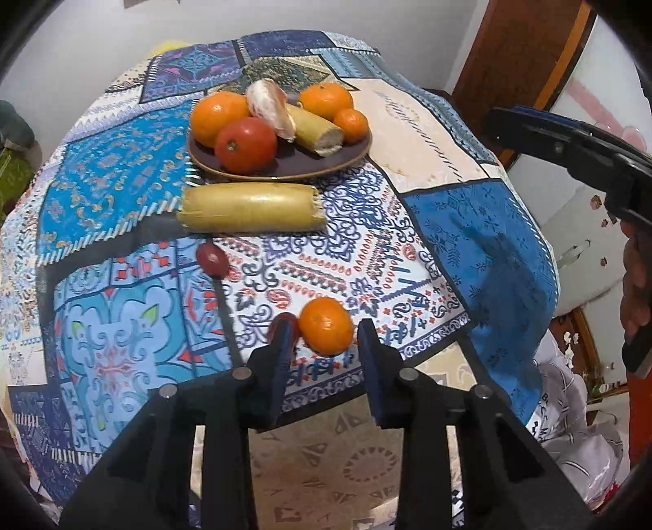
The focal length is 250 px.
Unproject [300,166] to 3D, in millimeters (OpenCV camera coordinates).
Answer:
(-24, -88, 216)

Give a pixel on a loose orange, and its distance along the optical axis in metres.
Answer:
(324, 325), 0.131 metres

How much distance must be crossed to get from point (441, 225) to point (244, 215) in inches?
6.85

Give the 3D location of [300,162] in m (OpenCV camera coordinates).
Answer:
(-0.024, -0.094, 0.220)

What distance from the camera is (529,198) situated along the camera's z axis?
951 millimetres

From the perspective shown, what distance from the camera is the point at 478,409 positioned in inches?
2.21

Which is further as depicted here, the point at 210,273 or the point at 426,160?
the point at 426,160

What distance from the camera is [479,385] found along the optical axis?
6.6 centimetres

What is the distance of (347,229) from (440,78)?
2.249m

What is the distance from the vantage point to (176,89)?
0.994 ft

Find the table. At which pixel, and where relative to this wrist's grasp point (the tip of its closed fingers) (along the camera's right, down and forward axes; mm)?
[407, 261], offset (63, -36, 58)

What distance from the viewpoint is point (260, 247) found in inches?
7.06

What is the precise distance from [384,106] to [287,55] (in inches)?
9.99

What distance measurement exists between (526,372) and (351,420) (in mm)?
160

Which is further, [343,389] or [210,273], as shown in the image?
[210,273]

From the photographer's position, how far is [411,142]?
10.70 inches

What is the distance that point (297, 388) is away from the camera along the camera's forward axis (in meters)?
0.131

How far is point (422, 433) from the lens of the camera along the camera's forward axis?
51 mm

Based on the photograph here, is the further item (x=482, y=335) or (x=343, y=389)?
(x=482, y=335)
